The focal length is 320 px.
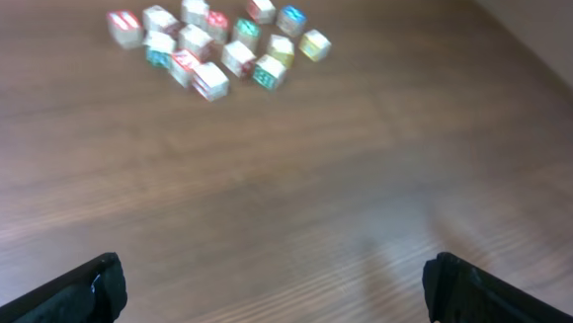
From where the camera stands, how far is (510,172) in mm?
531

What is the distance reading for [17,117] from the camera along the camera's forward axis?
0.342 metres

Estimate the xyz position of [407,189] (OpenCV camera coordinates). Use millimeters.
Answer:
(167, 38, 446)

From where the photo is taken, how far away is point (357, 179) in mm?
430

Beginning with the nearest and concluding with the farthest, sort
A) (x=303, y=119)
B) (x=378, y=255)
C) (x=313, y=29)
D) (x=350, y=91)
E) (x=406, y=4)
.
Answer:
(x=378, y=255) → (x=303, y=119) → (x=350, y=91) → (x=313, y=29) → (x=406, y=4)

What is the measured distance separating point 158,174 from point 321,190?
0.194 metres

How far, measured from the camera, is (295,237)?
1.182ft

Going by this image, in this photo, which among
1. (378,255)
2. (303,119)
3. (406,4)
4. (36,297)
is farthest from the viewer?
(406,4)

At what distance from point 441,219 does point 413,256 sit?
7.8 cm

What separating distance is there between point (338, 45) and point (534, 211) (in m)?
0.416

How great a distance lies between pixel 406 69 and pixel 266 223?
429 mm

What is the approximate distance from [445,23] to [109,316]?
887mm

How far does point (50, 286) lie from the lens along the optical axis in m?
0.069

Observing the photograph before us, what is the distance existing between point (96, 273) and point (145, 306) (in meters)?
0.239

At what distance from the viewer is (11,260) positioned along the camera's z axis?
272 millimetres

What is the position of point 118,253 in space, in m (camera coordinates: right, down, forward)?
(-0.159, 0.087, 0.299)

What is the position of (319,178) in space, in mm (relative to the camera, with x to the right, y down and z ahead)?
(42, 21, 414)

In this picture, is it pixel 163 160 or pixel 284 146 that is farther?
pixel 284 146

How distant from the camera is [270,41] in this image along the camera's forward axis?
0.538 m

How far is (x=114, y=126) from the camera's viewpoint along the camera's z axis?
0.369 m

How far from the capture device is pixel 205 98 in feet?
1.407

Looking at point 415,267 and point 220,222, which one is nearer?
point 220,222

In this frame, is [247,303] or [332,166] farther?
[332,166]
